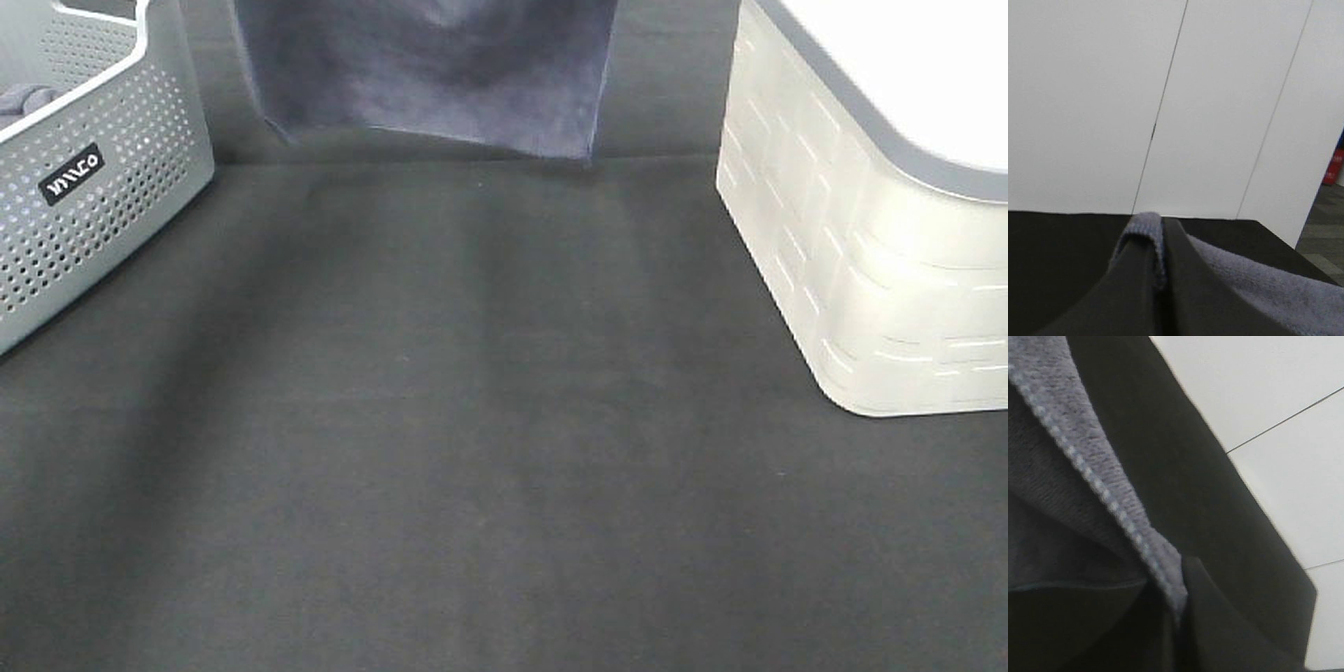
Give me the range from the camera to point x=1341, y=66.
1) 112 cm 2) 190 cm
1

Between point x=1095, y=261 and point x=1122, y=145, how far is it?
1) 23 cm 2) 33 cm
2

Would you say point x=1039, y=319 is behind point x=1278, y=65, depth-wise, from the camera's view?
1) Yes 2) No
2

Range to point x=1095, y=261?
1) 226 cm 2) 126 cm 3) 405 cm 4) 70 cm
4

